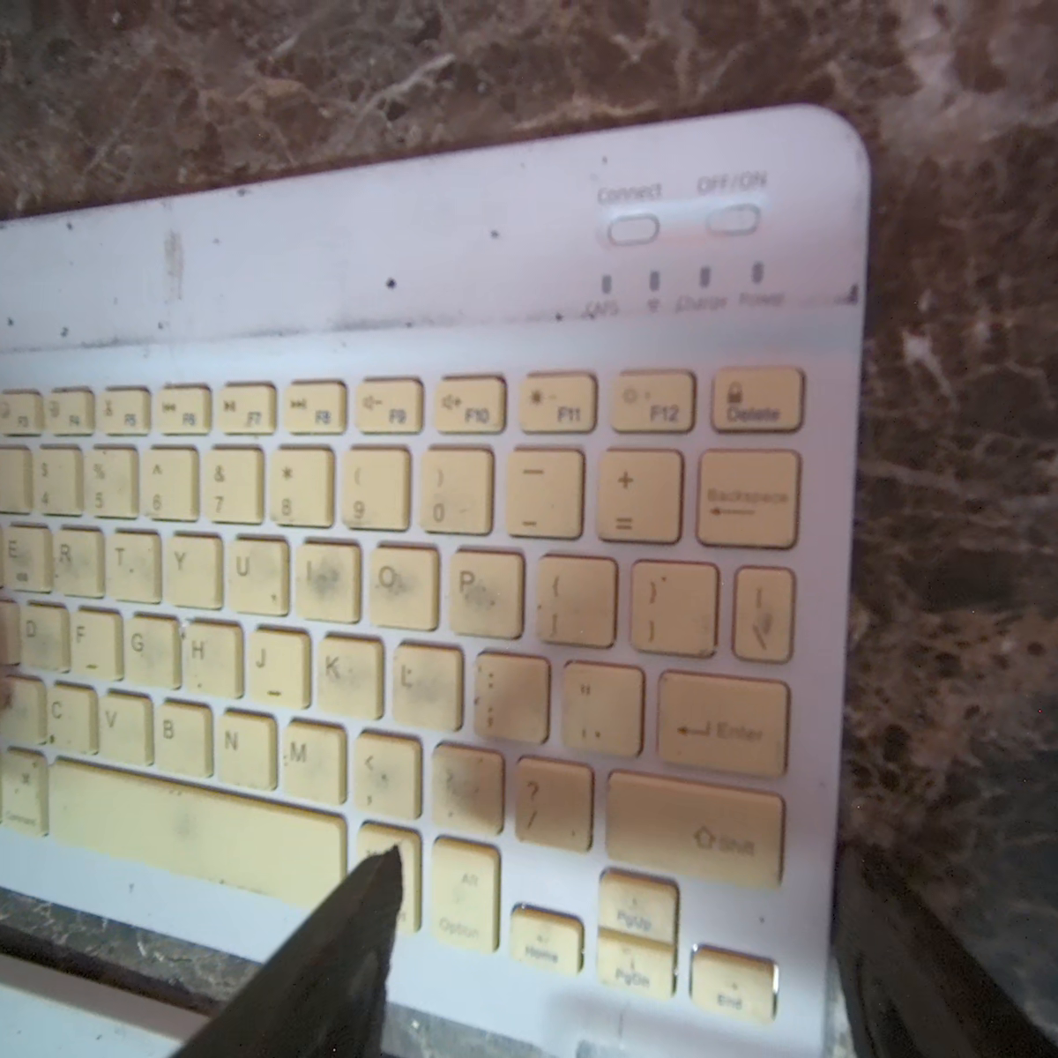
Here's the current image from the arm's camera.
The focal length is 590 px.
Grasp planning: width of the Shift key at (682,828)?
=> roughly 1.4cm
The Shift key at (682,828) — how long is it?
=> roughly 2.9cm
Need depth of the Shift key at (682,828) from the camera.
=> roughly 9.8cm
